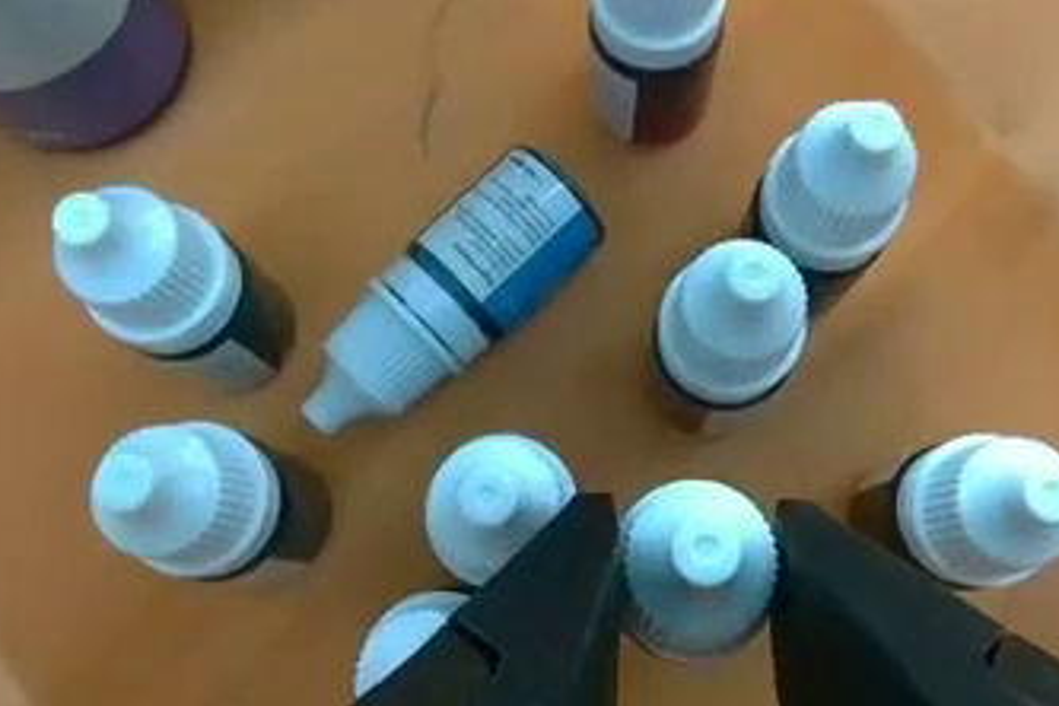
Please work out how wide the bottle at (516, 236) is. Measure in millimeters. around 17 mm
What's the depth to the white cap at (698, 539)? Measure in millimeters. around 94 mm
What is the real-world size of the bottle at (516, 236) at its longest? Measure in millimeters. around 48 mm
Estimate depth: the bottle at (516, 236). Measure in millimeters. around 139 mm
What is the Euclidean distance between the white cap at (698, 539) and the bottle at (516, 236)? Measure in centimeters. around 6 cm
